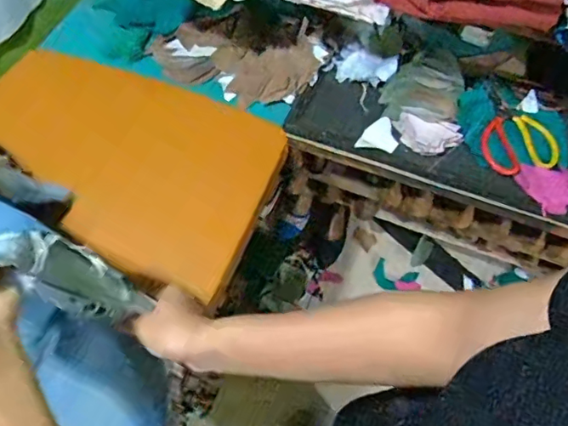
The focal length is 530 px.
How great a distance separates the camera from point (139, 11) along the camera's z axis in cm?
101.9

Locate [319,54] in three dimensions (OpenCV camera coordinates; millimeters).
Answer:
(69, -301, 973)

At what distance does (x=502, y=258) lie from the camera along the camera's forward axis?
1264 millimetres

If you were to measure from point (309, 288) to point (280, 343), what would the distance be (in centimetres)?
100.5

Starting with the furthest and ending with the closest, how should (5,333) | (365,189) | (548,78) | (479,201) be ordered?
(365,189) > (548,78) > (479,201) > (5,333)

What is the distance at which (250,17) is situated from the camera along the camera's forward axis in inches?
39.28

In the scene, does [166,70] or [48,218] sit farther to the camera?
[166,70]

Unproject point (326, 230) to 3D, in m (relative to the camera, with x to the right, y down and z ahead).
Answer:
(0.120, 0.045, 1.439)

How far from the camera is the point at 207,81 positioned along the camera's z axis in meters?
0.962

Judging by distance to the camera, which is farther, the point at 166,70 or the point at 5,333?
the point at 166,70

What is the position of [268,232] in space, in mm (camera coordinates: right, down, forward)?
(-38, 49, 1443)

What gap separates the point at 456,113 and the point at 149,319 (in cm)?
62.1

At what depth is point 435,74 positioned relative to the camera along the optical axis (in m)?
0.893

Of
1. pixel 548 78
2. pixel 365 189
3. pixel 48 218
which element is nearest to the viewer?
pixel 48 218

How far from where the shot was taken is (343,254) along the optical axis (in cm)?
145.8

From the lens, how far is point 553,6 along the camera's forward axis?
594mm

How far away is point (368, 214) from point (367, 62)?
20.17 inches

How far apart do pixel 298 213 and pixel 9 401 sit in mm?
1147

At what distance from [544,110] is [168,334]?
735 millimetres

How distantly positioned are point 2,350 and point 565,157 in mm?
845

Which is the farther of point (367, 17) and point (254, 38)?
point (254, 38)

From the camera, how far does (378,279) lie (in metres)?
1.431

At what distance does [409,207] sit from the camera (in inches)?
43.27
